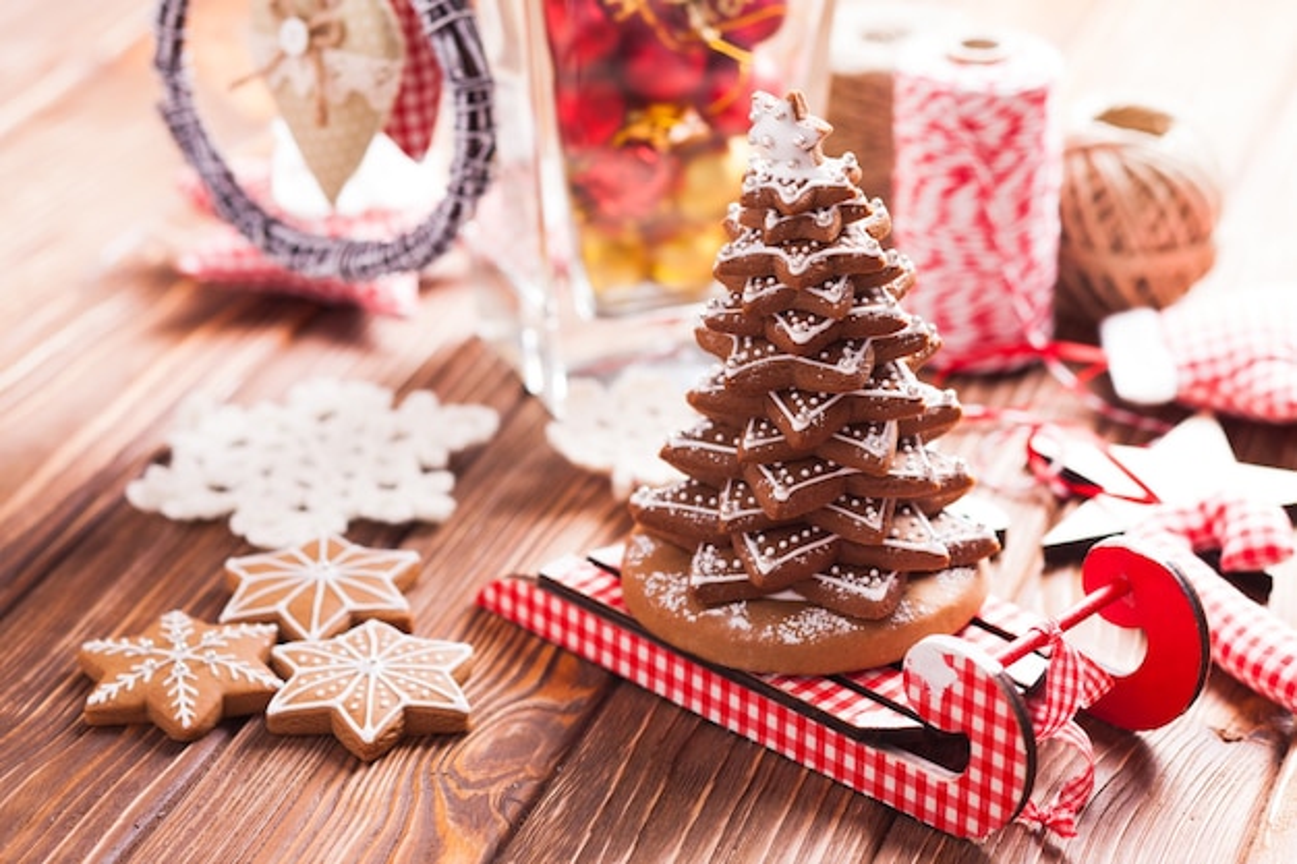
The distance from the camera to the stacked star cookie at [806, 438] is 727 mm.
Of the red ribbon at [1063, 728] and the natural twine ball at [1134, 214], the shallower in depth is the red ribbon.
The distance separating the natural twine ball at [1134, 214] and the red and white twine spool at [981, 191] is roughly 60 mm.
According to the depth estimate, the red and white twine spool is 896 mm from the camera.
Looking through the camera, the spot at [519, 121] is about 874 mm away.
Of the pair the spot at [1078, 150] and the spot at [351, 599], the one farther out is the spot at [1078, 150].
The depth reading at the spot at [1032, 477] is 866 mm.
